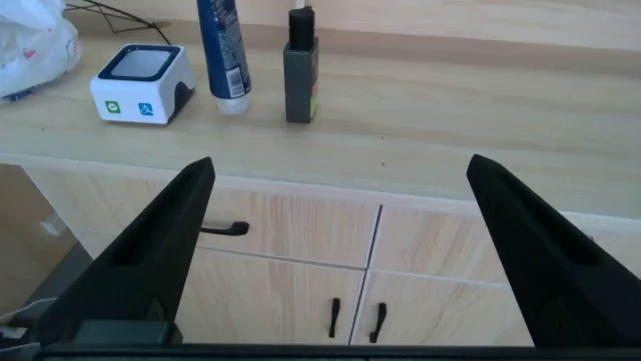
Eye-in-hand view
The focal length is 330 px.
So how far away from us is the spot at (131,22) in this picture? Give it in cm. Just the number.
73.9
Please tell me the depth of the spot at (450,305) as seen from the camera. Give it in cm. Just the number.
50.3
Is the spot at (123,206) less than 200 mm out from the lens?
No.
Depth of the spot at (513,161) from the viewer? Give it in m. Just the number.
0.395
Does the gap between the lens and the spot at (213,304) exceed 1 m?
No.
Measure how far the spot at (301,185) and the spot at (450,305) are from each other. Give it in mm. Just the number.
318
